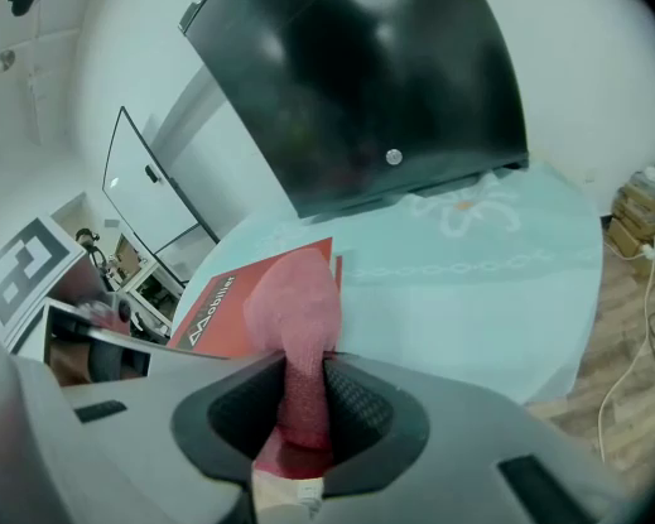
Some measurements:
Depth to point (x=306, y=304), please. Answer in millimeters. 116mm from the camera.
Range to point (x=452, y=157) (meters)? 0.22m.
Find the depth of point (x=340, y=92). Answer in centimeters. About 20cm from the camera.
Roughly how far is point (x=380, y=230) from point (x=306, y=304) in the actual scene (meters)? About 0.19m apart.
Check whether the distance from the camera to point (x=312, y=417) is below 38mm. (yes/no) No.
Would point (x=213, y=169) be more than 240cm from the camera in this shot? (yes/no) No.
